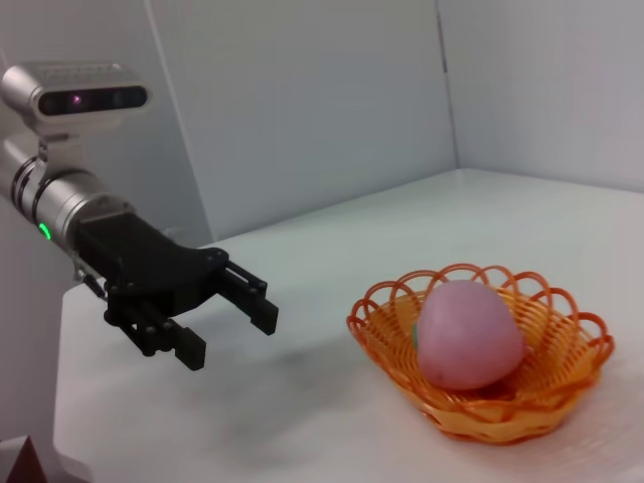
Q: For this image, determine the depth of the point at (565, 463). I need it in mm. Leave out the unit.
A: 278
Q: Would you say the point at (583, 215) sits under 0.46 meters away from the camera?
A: no
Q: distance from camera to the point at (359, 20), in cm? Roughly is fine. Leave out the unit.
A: 82
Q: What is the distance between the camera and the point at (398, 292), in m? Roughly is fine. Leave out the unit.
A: 0.50
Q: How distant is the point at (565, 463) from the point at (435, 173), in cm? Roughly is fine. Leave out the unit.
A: 67
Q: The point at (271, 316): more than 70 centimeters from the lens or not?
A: no
